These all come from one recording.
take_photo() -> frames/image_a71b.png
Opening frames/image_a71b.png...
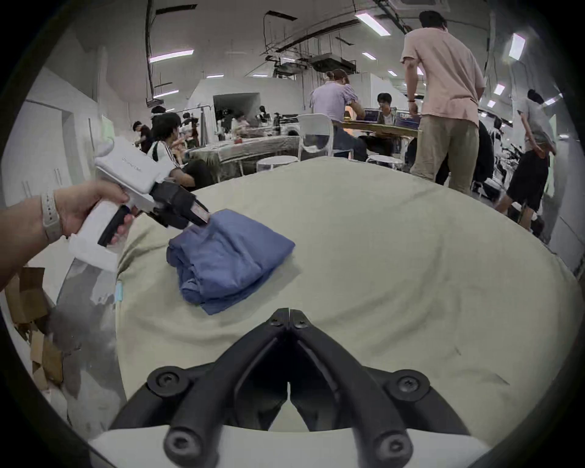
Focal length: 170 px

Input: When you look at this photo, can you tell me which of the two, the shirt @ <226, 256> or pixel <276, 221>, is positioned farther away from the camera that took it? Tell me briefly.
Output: Pixel <276, 221> is further.
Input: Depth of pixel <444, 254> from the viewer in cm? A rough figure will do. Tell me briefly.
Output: 26 cm or so.
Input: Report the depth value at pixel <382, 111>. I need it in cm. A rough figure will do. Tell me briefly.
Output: I'd estimate 172 cm.
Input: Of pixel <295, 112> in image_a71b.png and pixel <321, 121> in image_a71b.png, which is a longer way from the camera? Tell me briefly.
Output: That would be pixel <295, 112> in image_a71b.png.
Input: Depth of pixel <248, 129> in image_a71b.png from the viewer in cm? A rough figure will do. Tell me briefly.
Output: 301 cm or so.
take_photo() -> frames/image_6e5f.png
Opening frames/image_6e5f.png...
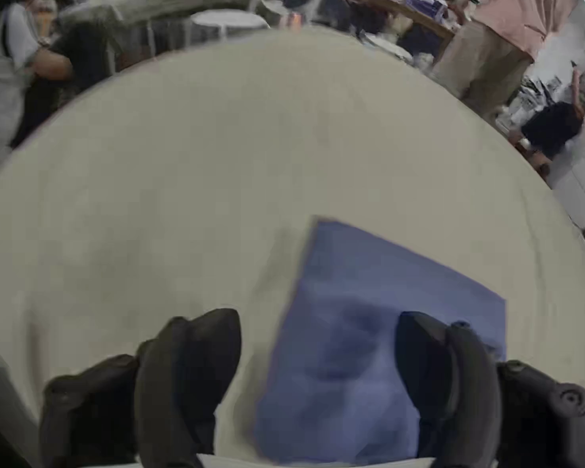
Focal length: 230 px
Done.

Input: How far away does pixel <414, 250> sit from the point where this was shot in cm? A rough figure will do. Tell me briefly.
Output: The camera is 20 cm from pixel <414, 250>.
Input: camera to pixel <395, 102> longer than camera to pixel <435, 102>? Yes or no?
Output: no
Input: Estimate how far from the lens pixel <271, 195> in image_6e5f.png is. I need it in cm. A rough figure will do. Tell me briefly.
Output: Approximately 20 cm.
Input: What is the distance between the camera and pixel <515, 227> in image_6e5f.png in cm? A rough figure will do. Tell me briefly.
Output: About 27 cm.
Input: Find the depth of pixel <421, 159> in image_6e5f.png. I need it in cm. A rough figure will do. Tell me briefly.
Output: 29 cm.
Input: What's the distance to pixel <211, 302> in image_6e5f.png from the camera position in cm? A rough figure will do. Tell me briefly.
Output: Maybe 15 cm.
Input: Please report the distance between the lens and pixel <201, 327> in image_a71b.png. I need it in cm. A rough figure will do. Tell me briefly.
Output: That's 18 cm.
